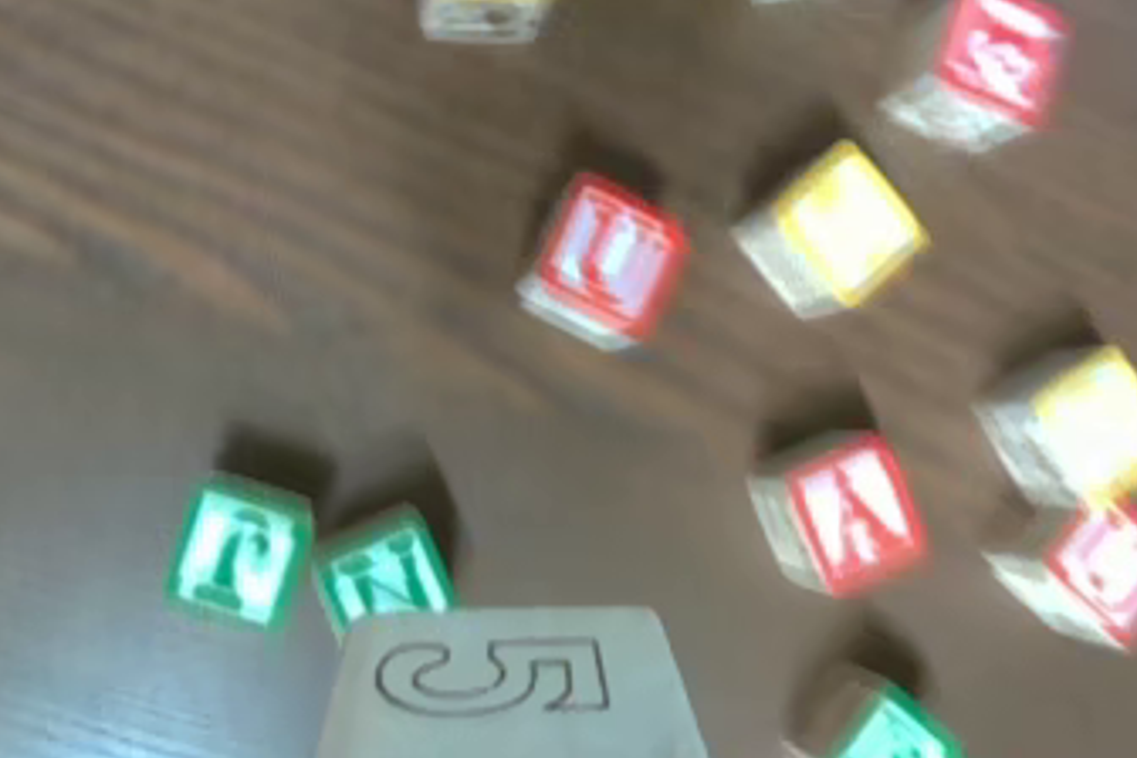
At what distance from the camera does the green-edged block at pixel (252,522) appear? Depth: 26.6 centimetres.
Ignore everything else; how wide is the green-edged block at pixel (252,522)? Just about 2.9 centimetres.
